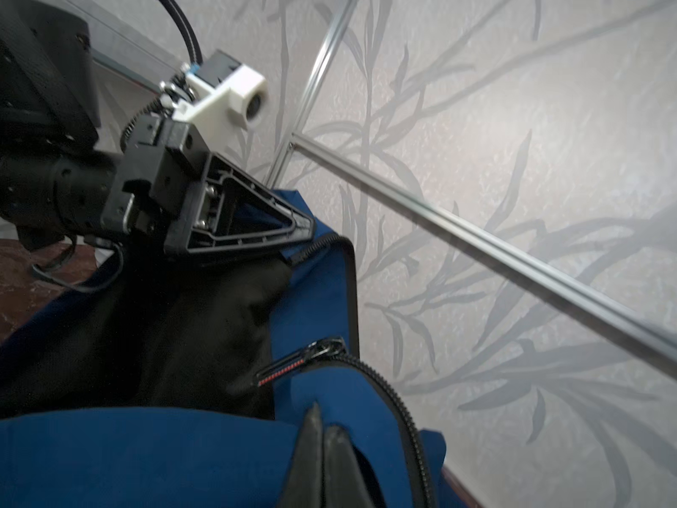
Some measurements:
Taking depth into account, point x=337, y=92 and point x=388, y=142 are 22cm apart.
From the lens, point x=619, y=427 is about 48cm away.
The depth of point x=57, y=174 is 16cm.
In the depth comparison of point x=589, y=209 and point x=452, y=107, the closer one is point x=589, y=209.
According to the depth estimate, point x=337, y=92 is 80cm from the camera.
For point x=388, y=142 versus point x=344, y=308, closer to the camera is point x=344, y=308.
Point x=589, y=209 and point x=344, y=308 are 54cm apart.
